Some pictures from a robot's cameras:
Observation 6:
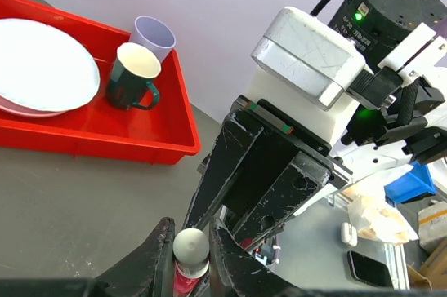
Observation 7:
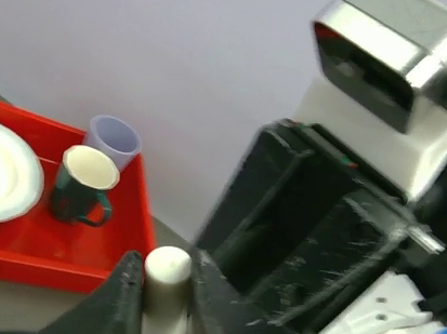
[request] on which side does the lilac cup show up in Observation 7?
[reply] left
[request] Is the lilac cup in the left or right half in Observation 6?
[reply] left
